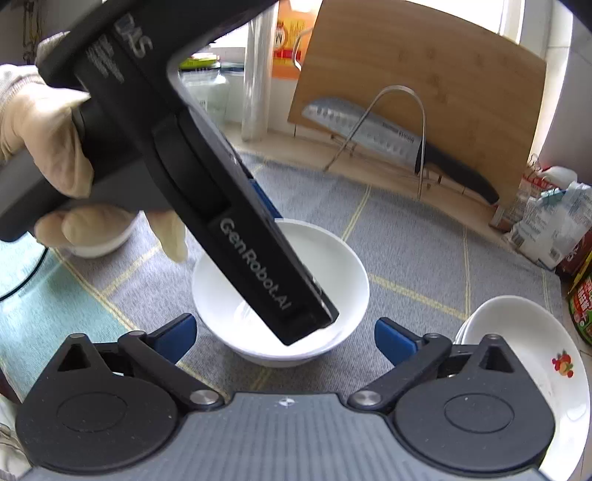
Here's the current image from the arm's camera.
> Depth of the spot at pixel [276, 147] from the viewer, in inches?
It's about 17.5 inches away.
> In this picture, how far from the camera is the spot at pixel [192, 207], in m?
The camera is 0.073 metres from the spot at pixel [192, 207].
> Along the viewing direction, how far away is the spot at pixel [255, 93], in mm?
Maybe 401 millimetres.
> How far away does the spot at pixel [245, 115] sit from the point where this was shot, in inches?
It's 17.2 inches away.
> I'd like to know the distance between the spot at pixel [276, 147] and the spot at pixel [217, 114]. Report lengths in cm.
Roughly 13.7 centimetres.
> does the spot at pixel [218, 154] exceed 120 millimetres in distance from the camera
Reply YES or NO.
NO
